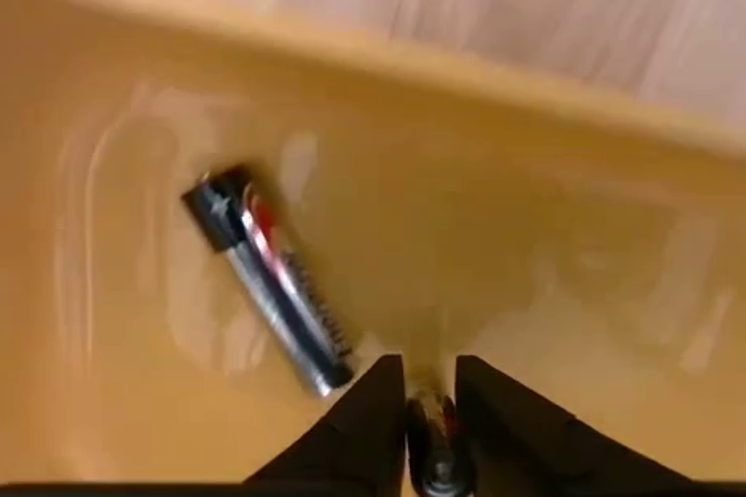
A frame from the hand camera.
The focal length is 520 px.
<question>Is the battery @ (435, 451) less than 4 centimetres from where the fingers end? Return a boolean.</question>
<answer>True</answer>
